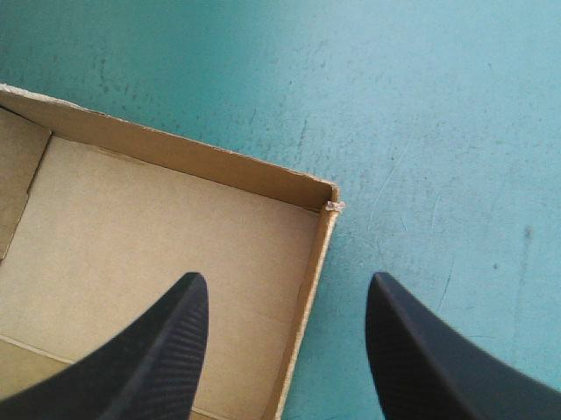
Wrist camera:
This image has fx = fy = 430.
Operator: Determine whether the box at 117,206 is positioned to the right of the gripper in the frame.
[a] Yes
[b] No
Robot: b
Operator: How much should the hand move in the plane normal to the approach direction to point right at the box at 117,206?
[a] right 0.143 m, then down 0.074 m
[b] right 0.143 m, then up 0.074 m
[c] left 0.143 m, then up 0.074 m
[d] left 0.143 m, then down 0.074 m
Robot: d
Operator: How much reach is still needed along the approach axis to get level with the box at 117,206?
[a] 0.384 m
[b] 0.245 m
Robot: b
